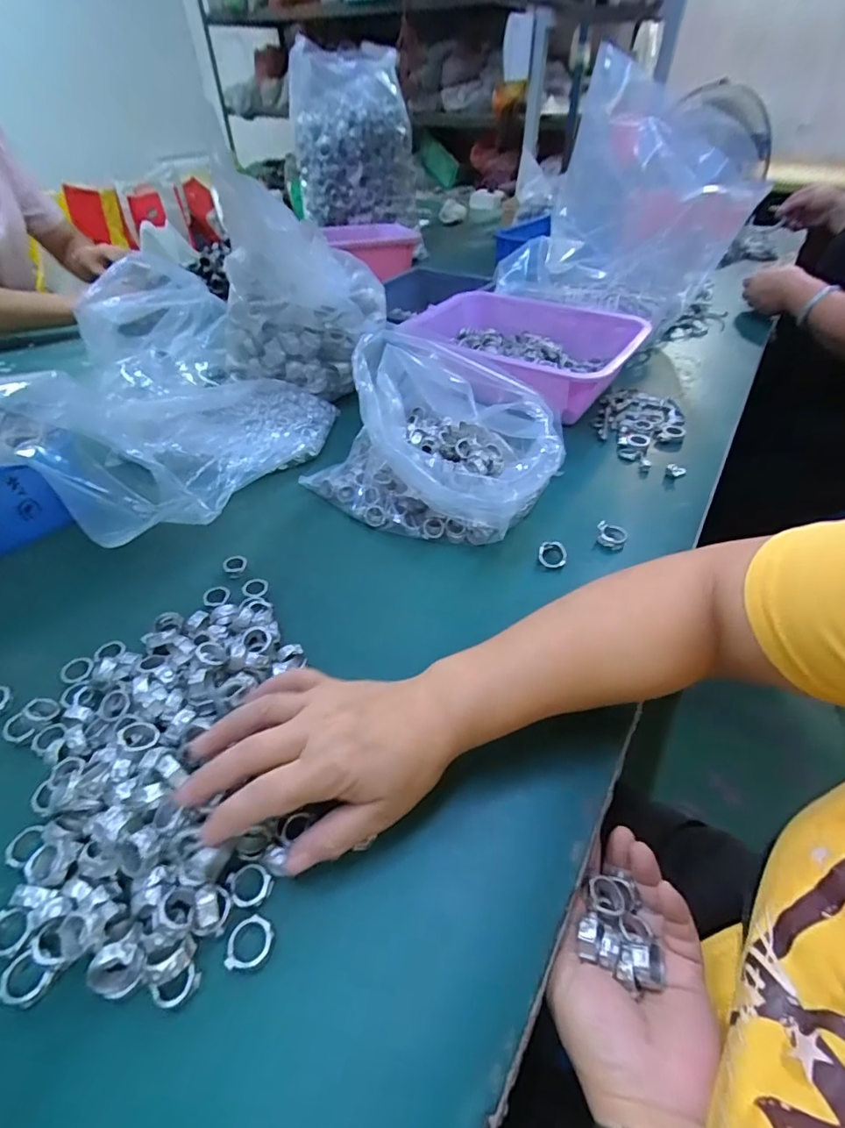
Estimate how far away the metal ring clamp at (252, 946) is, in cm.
25.6
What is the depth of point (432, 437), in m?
0.436
